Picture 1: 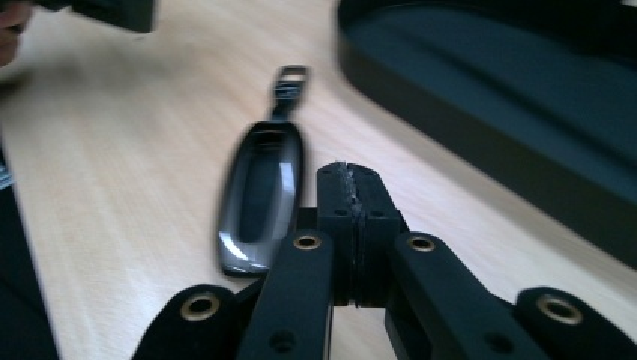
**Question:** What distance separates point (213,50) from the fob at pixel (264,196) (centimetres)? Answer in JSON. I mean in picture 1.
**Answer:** {"result_cm": 15.8}

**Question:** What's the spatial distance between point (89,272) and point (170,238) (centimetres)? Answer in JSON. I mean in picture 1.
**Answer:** {"result_cm": 3.6}

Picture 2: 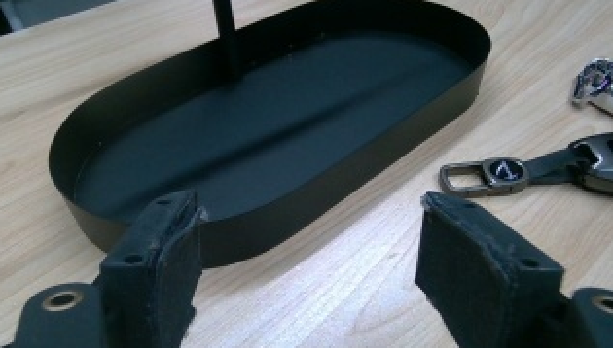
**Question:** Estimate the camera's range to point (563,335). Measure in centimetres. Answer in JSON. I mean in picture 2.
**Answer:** {"result_cm": 6.8}

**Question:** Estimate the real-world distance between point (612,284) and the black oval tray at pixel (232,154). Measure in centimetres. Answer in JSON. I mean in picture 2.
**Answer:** {"result_cm": 19.2}

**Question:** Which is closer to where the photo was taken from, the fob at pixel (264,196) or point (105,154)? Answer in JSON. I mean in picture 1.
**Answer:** {"result": "fob at pixel (264,196)"}

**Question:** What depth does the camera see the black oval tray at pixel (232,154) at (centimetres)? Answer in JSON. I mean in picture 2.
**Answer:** {"result_cm": 25.0}

